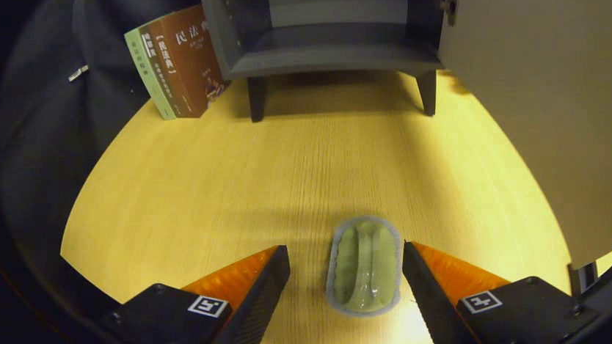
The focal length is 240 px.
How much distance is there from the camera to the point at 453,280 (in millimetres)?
90

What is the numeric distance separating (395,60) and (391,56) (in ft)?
0.05

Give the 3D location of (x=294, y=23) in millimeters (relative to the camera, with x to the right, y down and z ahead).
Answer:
(-43, -402, 475)

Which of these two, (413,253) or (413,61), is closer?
(413,253)

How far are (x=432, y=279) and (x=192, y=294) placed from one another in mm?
112

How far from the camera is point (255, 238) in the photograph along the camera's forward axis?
0.945 feet

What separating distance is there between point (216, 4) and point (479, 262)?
0.52 m

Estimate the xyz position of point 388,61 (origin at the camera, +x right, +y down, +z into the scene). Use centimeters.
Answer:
(11.2, -17.8, 28.9)

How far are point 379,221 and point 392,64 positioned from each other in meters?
0.24

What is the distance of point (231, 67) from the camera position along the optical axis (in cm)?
33.2

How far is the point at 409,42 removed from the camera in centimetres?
33.2

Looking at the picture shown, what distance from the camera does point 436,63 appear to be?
0.896ft

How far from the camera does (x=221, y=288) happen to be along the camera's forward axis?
0.10 m

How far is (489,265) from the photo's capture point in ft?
0.65

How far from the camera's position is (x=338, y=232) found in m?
0.27
